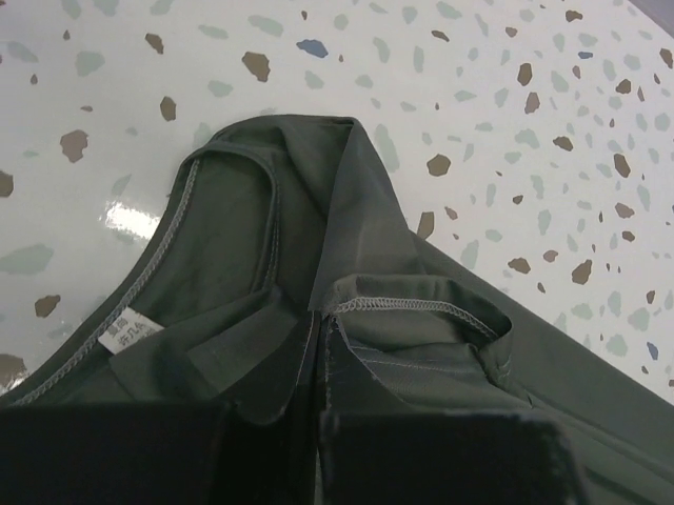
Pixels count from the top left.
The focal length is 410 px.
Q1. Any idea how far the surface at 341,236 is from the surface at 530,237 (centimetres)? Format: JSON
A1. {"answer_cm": 15.7}

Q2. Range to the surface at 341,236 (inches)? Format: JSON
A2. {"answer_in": 8.4}

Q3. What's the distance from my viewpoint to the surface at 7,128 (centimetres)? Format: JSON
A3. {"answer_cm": 19.8}

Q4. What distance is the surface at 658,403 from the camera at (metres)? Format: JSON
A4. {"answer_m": 0.299}

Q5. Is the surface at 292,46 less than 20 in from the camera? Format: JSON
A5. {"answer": true}

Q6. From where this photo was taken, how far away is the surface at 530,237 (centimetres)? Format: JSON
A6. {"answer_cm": 29.3}

